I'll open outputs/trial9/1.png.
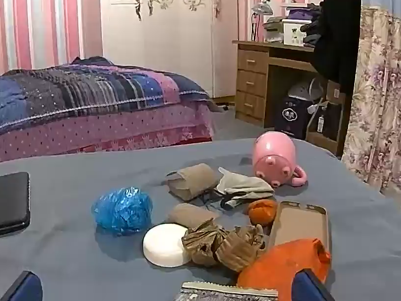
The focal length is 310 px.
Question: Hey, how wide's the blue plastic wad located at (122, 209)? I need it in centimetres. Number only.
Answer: 7.4

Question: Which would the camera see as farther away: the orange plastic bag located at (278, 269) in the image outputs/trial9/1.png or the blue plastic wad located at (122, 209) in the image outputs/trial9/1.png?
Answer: blue plastic wad

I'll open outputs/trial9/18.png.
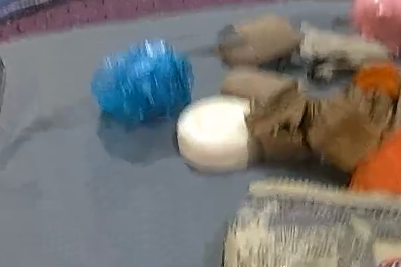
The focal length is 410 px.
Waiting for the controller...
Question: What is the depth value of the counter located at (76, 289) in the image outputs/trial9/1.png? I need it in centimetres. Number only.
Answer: 29.3

